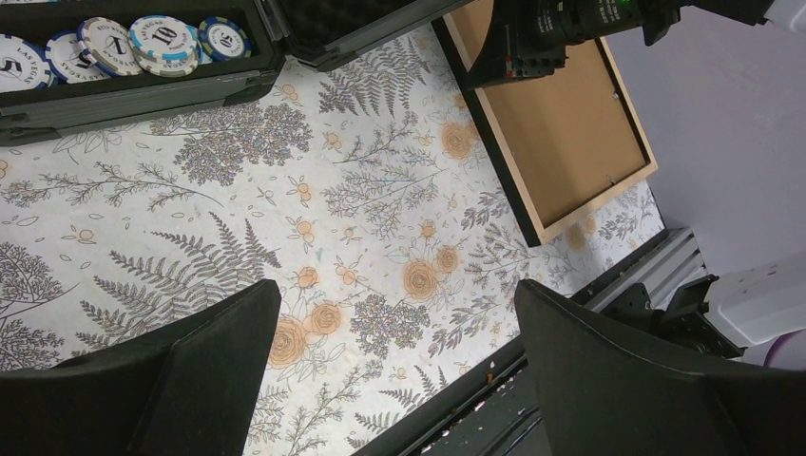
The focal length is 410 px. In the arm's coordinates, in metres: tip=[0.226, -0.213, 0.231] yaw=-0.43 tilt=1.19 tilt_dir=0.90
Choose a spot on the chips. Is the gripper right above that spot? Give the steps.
Chips: at (142, 43)
Where the gripper would land: (263, 313)
Error right in the picture: about -0.108 m
Error up in the picture: about 0.171 m
Picture right, in the arm's axes = (cos(yaw), sin(yaw)) = (cos(-0.43), sin(-0.43)) = (0.909, -0.417)
Picture up, in the arm's axes = (-sin(yaw), cos(yaw)) = (0.417, 0.909)
Move = error right * picture right + error up * picture up = -0.108 * (0.909, -0.417) + 0.171 * (0.417, 0.909) = (-0.027, 0.200) m
New position = tip + move = (0.226, -0.213) + (-0.027, 0.200) = (0.199, -0.013) m
Distance to move = sqrt((-0.027)^2 + 0.200^2) = 0.202 m
Lined up (within 0.02 m)? 0.202 >= 0.02, so no
